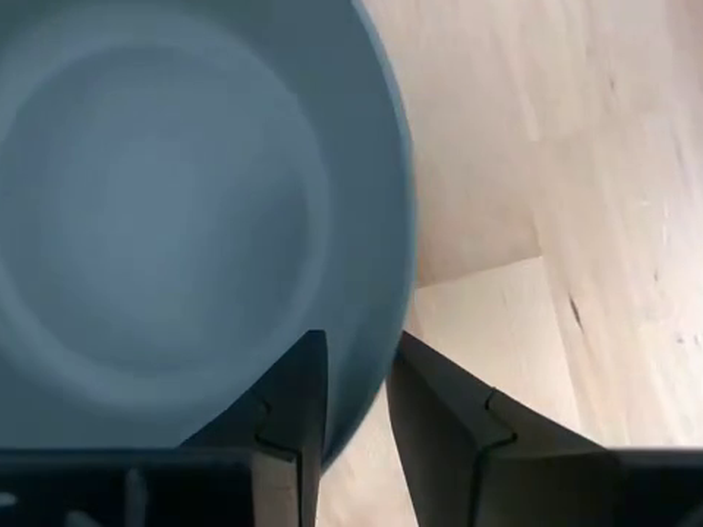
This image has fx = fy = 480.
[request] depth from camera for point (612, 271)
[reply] About 0.143m from the camera.
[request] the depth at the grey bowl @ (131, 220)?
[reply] 0.144m or so.
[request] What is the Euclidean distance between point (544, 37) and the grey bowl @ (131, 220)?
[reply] It's about 0.132m.
